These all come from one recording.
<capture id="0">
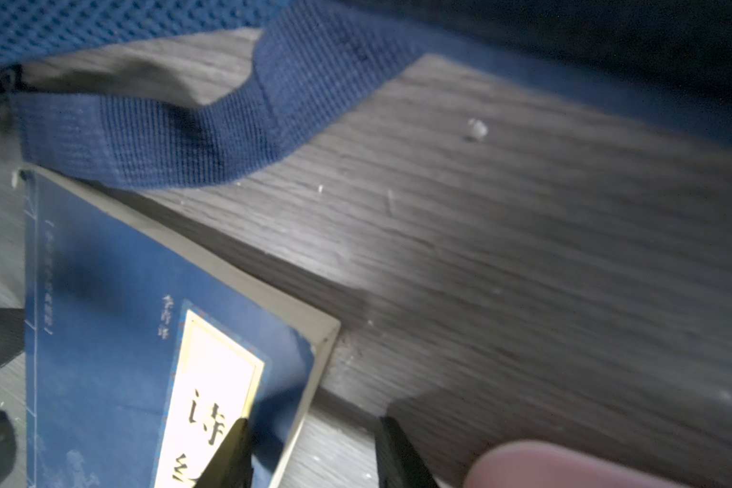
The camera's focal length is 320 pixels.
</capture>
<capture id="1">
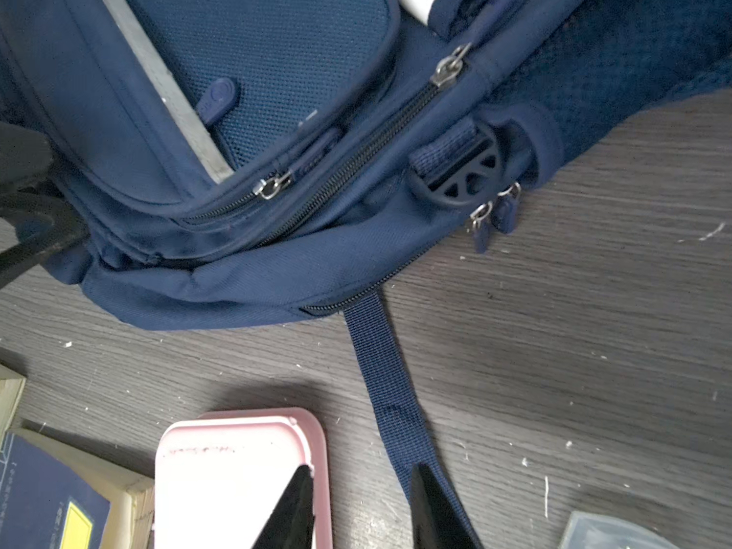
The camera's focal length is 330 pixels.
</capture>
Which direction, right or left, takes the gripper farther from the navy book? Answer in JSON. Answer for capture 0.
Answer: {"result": "right"}
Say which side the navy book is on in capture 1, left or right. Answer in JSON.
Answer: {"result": "left"}
